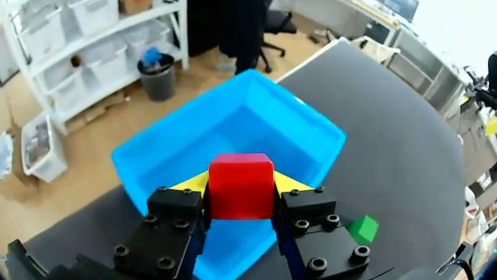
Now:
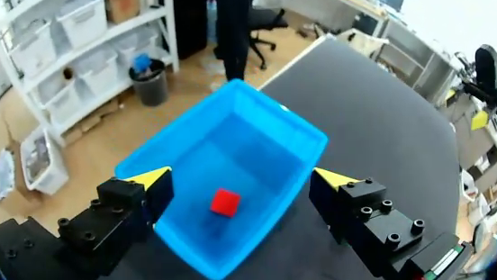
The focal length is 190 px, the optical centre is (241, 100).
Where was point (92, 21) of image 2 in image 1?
[104, 10]
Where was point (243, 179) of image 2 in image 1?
hidden
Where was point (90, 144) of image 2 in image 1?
[93, 134]
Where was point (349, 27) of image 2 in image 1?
[361, 35]
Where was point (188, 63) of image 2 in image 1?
[198, 61]
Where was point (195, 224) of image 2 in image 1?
hidden
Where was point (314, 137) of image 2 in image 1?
[332, 134]
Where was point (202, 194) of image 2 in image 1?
hidden
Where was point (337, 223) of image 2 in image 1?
on the gripper
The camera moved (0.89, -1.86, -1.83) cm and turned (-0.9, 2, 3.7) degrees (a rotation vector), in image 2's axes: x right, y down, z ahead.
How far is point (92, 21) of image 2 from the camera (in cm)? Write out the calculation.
Same point in image 1: (104, 10)
Lens distortion: too large to triangulate
Depth ≈ 69.7 cm
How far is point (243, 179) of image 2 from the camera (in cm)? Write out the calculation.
Same point in image 1: hidden, so can't triangulate
Depth ≈ 26.0 cm
